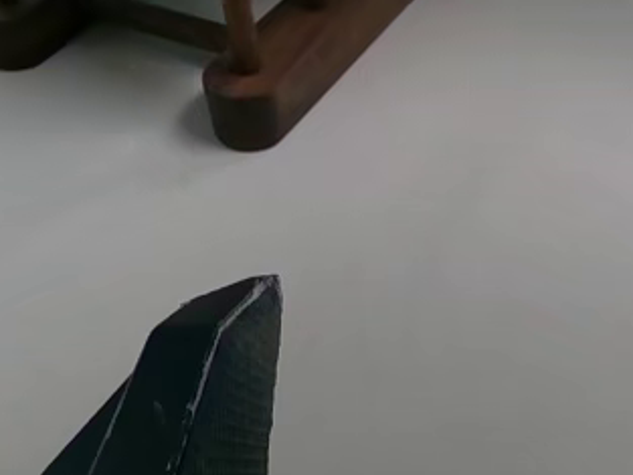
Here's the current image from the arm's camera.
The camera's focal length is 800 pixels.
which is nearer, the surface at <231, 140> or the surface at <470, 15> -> The surface at <231, 140>
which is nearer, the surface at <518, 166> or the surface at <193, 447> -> The surface at <193, 447>
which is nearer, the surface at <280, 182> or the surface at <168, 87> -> The surface at <280, 182>
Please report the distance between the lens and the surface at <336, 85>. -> About 0.250 m
